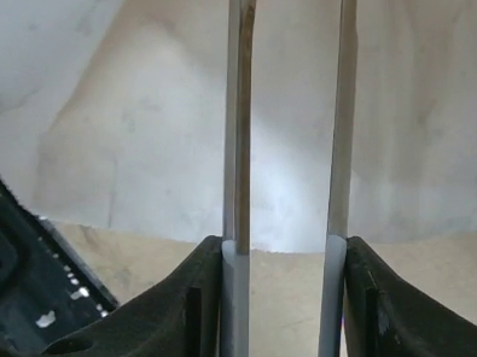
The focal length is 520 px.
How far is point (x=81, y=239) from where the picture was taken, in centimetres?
30.9 cm
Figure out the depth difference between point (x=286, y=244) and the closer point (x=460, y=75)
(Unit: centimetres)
4.0 cm
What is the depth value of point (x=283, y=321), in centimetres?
26.2 cm
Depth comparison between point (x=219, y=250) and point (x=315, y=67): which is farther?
Point (x=315, y=67)
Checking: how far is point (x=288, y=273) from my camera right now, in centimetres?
26.1 cm
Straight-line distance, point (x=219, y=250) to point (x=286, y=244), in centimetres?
12.4 cm
